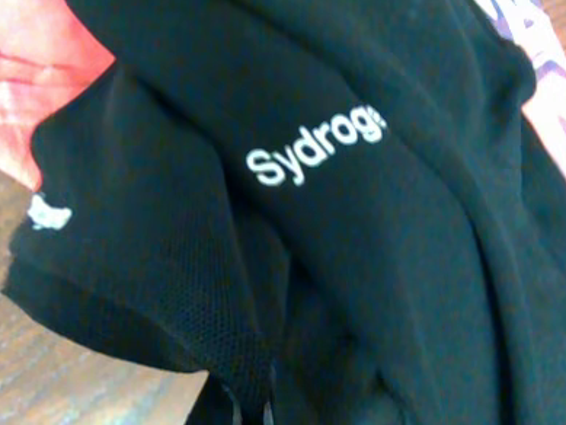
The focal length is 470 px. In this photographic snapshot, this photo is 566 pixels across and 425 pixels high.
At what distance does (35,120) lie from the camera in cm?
18.9

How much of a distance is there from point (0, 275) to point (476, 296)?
19.2cm

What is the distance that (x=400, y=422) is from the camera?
0.179m

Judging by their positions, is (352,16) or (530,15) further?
(530,15)

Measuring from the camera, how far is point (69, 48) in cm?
19.6

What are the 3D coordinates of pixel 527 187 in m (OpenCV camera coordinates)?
(0.110, -0.011, 0.220)

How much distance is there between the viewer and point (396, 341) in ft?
0.575

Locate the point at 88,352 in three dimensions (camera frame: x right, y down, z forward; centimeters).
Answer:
(-7.9, 5.7, 18.5)

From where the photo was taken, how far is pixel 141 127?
6.65 inches

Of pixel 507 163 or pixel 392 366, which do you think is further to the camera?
pixel 507 163

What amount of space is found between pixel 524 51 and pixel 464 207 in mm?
90

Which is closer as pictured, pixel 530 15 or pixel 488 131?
pixel 488 131

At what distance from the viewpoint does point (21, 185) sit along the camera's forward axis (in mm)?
189

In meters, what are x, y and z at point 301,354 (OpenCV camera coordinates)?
(0.007, 0.051, 0.169)

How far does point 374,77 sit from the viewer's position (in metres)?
0.192

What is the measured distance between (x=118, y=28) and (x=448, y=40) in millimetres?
138

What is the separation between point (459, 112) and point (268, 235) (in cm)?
9.9

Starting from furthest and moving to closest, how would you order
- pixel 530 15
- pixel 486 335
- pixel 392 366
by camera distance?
pixel 530 15
pixel 486 335
pixel 392 366

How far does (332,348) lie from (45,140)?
0.457ft

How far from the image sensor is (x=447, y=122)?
20.0cm

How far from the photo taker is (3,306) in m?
0.181

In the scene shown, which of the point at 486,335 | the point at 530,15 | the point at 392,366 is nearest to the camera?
the point at 392,366

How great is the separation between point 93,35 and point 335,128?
0.106 metres
